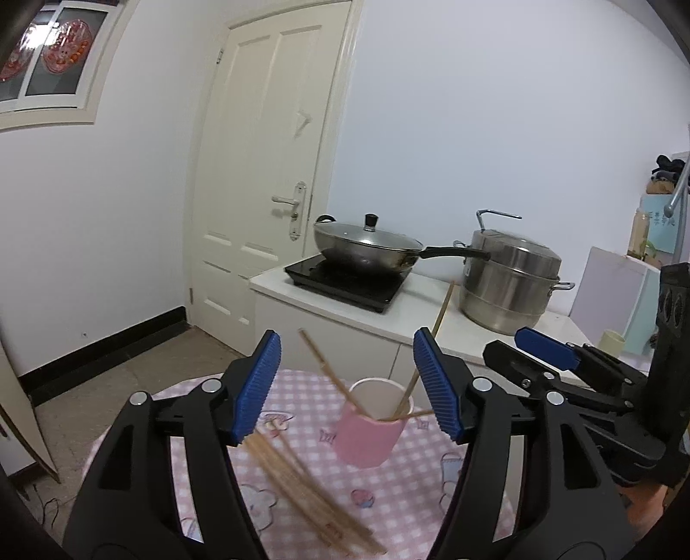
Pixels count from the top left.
Input: what's the real distance the table at column 401, row 483 to the pink cup at column 370, row 427
[A] 4.0 centimetres [B] 7.0 centimetres [C] 12.0 centimetres [D] 2.3 centimetres
Output: [C]
Input: Depth of the pink cup at column 370, row 427 from the viewer?
[A] 17.4 centimetres [B] 25.2 centimetres
Output: [B]
Input: Camera-to-table at column 401, row 483 range?
[A] 47.1 centimetres [B] 25.9 centimetres
Output: [B]
Input: what's the gap in depth from the spot at column 419, row 421 to the spot at column 278, row 261
[A] 84.3 centimetres [B] 142.0 centimetres
Output: [A]
Input: Which object lies further away from the lens, the spot at column 319, row 418 or the spot at column 246, row 210?
[A] the spot at column 319, row 418 [B] the spot at column 246, row 210
Output: [B]
Input: Which is the more faraway one, the spot at column 536, row 153 or the spot at column 204, row 207?
[A] the spot at column 536, row 153 [B] the spot at column 204, row 207
Output: [B]
